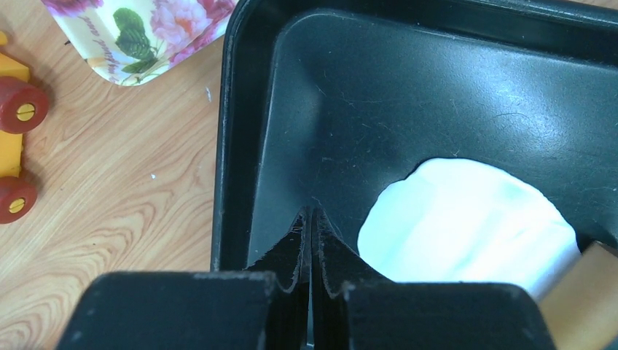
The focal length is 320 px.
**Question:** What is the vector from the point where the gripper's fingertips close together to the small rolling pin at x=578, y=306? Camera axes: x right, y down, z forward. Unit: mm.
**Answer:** (137, 49, 11)

